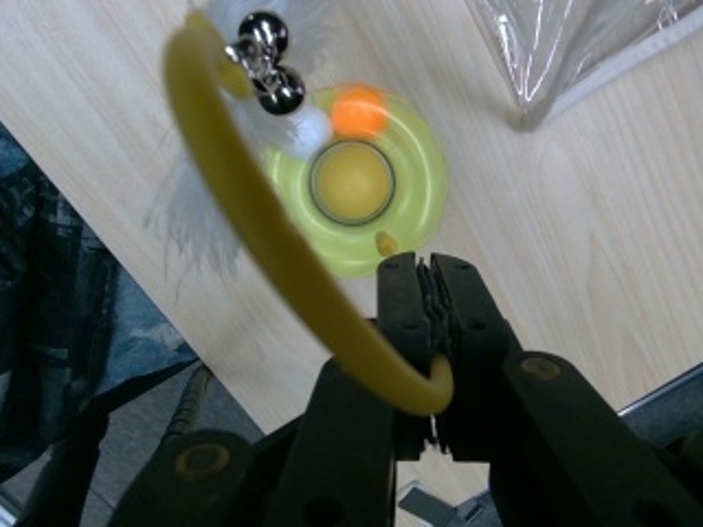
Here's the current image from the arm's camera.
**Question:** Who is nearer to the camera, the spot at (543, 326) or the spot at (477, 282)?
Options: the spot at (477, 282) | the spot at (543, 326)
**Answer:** the spot at (477, 282)

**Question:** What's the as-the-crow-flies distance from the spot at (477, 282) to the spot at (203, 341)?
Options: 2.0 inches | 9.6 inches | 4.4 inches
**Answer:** 9.6 inches

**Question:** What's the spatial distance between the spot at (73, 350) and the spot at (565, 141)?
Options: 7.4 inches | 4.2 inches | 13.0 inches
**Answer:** 13.0 inches

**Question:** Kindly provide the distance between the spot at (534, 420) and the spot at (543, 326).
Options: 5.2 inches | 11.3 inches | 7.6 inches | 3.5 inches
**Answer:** 11.3 inches

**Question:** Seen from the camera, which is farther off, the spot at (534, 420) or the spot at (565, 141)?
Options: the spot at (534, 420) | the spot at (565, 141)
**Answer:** the spot at (565, 141)

